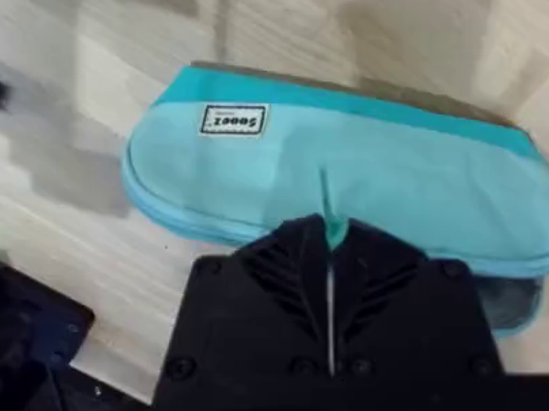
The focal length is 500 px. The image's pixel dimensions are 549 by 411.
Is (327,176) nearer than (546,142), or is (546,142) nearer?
(327,176)

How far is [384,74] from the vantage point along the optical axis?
273 millimetres

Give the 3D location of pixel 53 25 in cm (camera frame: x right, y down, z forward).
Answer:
(-12.6, -10.4, 29.9)

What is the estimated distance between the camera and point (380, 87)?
278mm

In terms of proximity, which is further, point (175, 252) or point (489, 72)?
point (175, 252)

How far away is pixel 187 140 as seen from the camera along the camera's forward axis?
0.251 meters

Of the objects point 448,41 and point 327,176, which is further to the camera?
point 448,41

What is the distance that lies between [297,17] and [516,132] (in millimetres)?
136

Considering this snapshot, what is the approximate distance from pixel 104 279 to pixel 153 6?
206mm

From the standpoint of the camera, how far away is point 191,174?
0.236 m

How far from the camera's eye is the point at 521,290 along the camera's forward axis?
0.743ft

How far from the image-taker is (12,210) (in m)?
0.372

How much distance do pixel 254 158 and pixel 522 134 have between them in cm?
15.1

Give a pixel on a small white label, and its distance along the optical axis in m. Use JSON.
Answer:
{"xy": [232, 120], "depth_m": 0.255}

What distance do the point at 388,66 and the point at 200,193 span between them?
0.418 ft

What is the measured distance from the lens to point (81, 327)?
404mm

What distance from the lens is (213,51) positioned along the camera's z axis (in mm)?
287

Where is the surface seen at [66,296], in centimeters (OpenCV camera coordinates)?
(-15.8, 6.9, 40.4)
